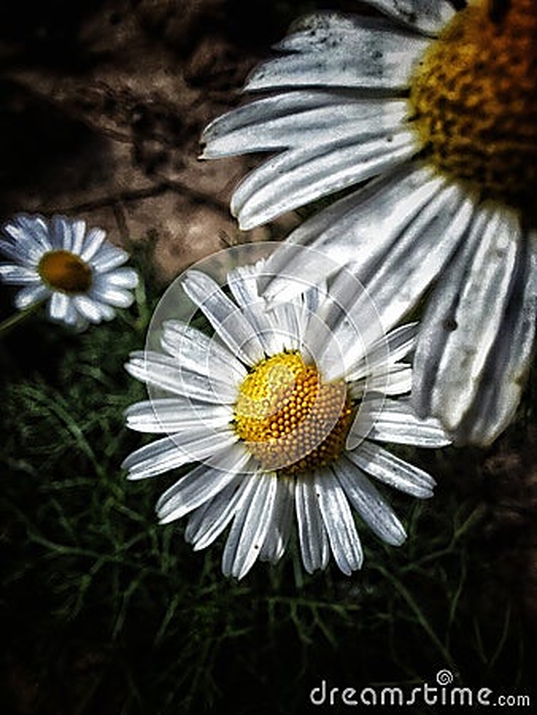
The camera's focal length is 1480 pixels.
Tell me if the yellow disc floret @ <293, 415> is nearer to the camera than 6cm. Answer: nope
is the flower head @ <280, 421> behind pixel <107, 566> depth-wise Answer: nope
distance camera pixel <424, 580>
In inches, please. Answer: 6.2in
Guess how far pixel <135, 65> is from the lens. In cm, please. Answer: 14.0cm
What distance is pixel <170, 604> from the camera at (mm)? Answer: 155mm
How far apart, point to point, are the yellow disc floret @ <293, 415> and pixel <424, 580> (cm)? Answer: 4.0cm
